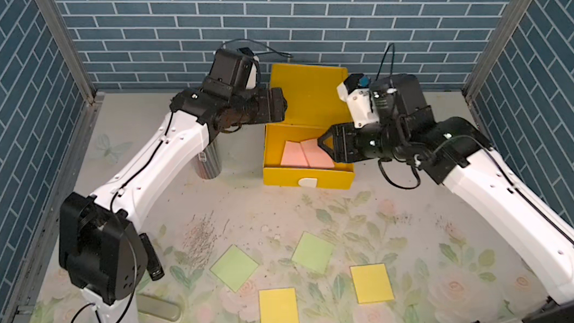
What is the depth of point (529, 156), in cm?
100.6
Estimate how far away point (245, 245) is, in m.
0.924
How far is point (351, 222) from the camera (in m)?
0.963
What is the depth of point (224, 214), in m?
0.978
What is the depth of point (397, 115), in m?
0.573
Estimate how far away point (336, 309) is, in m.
0.834
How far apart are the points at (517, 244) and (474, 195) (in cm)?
7.0
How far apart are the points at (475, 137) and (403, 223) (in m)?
0.497
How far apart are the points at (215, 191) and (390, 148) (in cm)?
53.9
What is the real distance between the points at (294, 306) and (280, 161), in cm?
30.3
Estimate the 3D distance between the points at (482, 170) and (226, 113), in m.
0.358
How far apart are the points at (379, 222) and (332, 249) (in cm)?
14.0
